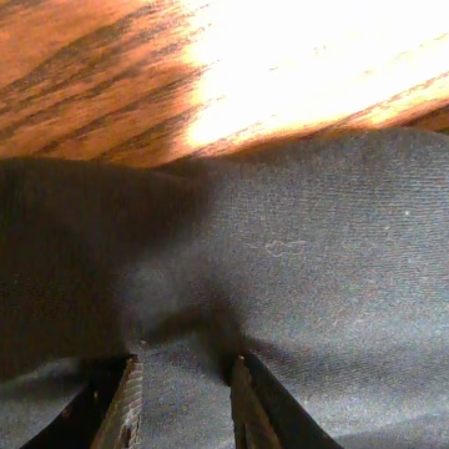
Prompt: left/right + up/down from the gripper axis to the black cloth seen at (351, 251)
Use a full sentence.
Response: It's 3.7 centimetres right and 2.7 centimetres up in the gripper's frame.

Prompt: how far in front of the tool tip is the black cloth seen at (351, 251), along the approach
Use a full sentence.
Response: The along-axis distance from the fingertips to the black cloth seen at (351, 251) works out to 0.8 centimetres.

